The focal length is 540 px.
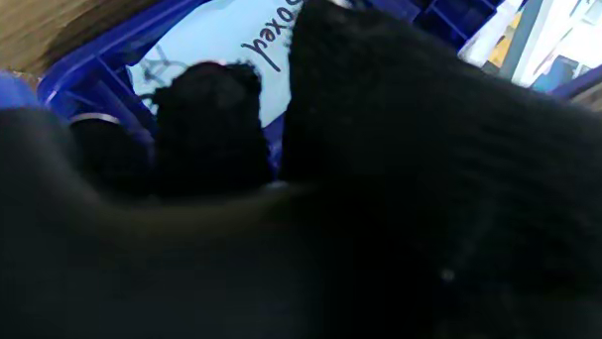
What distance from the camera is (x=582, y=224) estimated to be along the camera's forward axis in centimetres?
6.7

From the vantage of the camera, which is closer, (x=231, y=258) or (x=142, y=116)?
(x=231, y=258)

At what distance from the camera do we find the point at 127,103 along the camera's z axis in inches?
11.38

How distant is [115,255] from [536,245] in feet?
0.170

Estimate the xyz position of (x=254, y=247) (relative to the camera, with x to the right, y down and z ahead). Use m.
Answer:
(-0.006, 0.010, 0.072)

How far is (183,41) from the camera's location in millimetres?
307

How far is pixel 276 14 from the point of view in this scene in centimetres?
32.2

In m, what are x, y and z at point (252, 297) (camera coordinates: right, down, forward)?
(-0.006, 0.016, 0.069)

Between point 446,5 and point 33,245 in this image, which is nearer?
point 33,245

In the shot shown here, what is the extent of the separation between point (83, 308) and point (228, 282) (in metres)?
0.017

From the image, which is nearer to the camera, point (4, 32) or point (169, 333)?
point (169, 333)

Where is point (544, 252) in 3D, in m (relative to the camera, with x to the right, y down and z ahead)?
(0.030, 0.010, 0.068)

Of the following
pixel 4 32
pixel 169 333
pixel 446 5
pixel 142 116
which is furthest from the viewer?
pixel 446 5

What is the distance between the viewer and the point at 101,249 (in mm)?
68

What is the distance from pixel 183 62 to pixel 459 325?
263 mm

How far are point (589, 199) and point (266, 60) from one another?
26.3 cm

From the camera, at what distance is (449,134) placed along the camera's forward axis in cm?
7.4

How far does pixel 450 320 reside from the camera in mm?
70

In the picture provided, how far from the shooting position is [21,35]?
0.845ft

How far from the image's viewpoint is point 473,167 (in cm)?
7.2

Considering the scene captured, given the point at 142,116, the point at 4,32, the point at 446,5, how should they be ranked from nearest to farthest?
the point at 4,32, the point at 142,116, the point at 446,5
